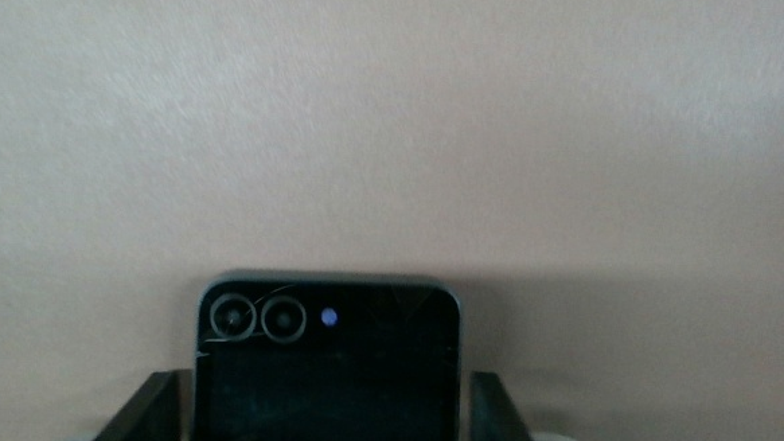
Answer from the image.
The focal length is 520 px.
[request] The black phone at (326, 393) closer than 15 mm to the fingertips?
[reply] no
